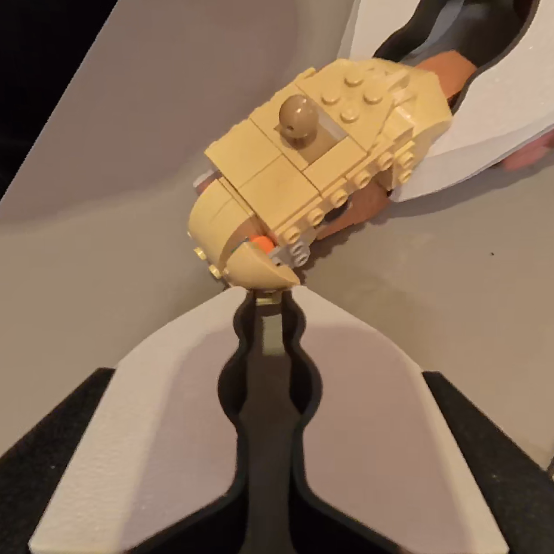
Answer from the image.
Question: From the viewpoint of this shot, is the surface at (474,12) under 0.09m away? Answer yes or no.
Answer: no

Question: What's the depth of the surface at (238,390) in this frame? In meters, please. Use a full sentence.
Answer: The distance from the camera to the surface at (238,390) is 0.102m.

Question: Could you estimate how far the surface at (412,393) is from the camera? In meters, please. Use a full sentence.
Answer: Measured from the camera, the surface at (412,393) is 0.089m away.

Question: Checking: how far is the surface at (217,168) from my camera right now? In meters, please. Use a full sentence.
Answer: From the viewpoint of this photo, the surface at (217,168) is 0.138m away.

Question: Next: the surface at (229,266) or the surface at (376,203), which is closer to the camera? Use a full sentence.
Answer: Of the two, the surface at (229,266) and the surface at (376,203), the one nearest the camera is the surface at (229,266).

Question: Depth estimate for the surface at (102,241), please. In meters, please. Use a full sentence.
Answer: The surface at (102,241) sits 0.195m from the camera.

Question: Measure how far the surface at (229,266) and the surface at (217,168) are from each other. In meters, please. Use a full sentence.
Answer: A straight line from the surface at (229,266) to the surface at (217,168) would be 0.027m long.

